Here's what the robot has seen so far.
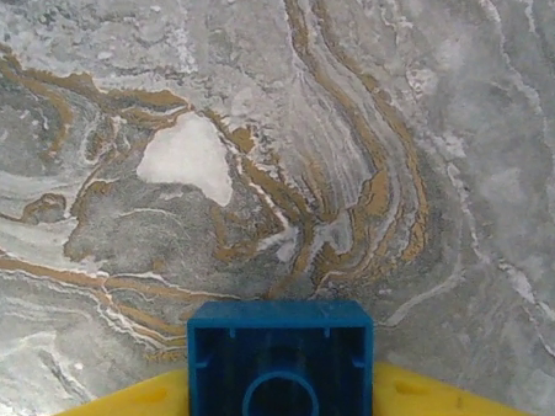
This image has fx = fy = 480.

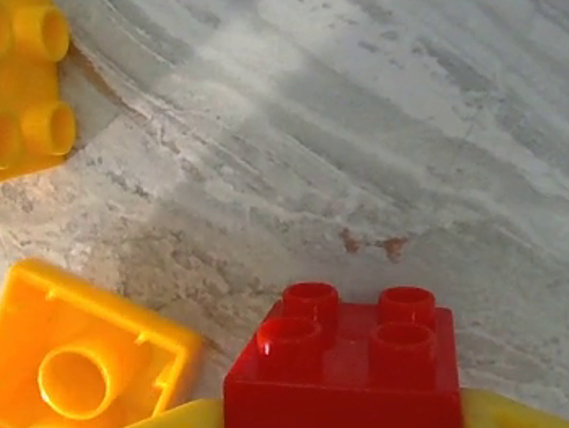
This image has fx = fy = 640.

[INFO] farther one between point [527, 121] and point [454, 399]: point [527, 121]
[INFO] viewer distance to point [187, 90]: 0.115 m
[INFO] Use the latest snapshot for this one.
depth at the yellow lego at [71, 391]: 0.112 m
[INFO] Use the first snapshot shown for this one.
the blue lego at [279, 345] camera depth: 0.089 m
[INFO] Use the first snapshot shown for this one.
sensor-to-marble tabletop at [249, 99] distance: 0.106 m
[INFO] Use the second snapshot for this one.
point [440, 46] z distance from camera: 0.103 m
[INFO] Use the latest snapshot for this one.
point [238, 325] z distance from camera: 0.122 m
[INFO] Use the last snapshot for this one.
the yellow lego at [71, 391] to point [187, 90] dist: 0.055 m
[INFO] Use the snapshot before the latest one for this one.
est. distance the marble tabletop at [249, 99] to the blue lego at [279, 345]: 0.053 m
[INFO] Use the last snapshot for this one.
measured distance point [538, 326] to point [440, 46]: 0.052 m
